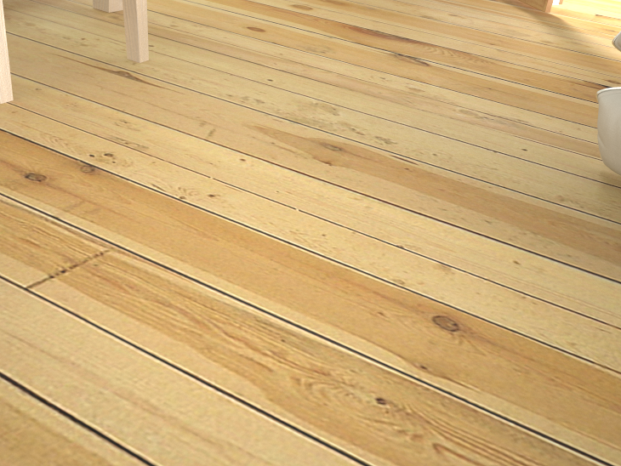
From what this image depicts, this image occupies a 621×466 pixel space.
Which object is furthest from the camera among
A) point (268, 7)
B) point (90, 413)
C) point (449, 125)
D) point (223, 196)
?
point (268, 7)

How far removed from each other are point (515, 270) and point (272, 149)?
395mm

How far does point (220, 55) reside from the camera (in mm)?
1460

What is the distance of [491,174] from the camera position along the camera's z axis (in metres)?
1.09

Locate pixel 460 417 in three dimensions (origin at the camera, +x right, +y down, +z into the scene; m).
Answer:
(0.12, 0.15, 0.63)

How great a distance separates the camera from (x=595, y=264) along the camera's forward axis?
89 centimetres

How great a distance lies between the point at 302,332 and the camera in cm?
71

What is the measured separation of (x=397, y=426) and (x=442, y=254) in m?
0.30

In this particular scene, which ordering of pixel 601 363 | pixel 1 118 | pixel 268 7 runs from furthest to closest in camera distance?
1. pixel 268 7
2. pixel 1 118
3. pixel 601 363

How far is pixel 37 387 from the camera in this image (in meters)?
0.60

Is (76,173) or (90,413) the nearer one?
(90,413)

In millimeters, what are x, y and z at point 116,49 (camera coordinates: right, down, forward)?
(-373, -352, 1418)

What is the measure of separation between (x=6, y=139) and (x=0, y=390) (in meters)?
0.51

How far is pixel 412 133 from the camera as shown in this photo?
120cm

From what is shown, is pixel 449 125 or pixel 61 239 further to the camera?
pixel 449 125

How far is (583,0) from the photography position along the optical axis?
8.01 ft

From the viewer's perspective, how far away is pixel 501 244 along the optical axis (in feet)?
2.98

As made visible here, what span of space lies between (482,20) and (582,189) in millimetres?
1054

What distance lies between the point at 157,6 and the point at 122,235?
3.60 ft

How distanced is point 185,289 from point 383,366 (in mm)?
209

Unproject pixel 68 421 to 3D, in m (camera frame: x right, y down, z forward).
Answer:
(-0.18, 0.14, 0.57)

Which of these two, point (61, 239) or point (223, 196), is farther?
point (223, 196)

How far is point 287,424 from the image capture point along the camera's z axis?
0.60m
